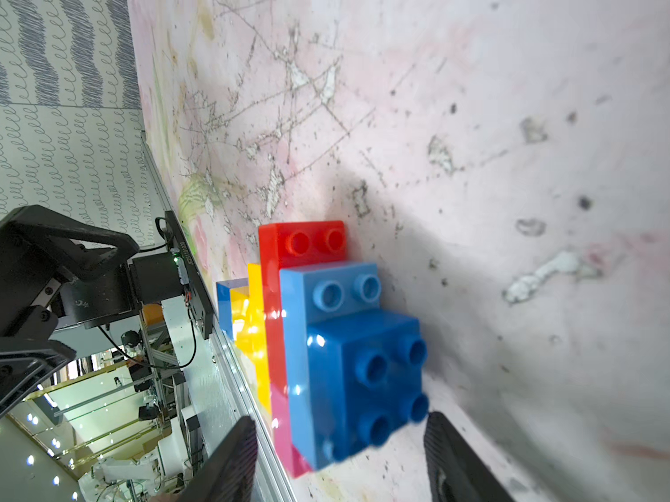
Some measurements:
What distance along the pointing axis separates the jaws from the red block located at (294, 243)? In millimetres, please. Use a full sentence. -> In the gripper's forward direction, the gap from the tips to the red block located at (294, 243) measures 41 mm.
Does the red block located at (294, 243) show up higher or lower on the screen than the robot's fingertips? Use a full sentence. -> In the photo, the red block located at (294, 243) appears higher than the robot's fingertips.
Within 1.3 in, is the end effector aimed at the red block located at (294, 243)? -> no
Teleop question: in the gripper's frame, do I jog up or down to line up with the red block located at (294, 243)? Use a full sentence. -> For pointing at the red block located at (294, 243), the required vertical shift in gripper coordinates is up.
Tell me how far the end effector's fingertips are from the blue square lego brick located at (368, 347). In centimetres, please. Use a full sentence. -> Measured at the fingertips, my distance to the blue square lego brick located at (368, 347) is 3.0 cm.
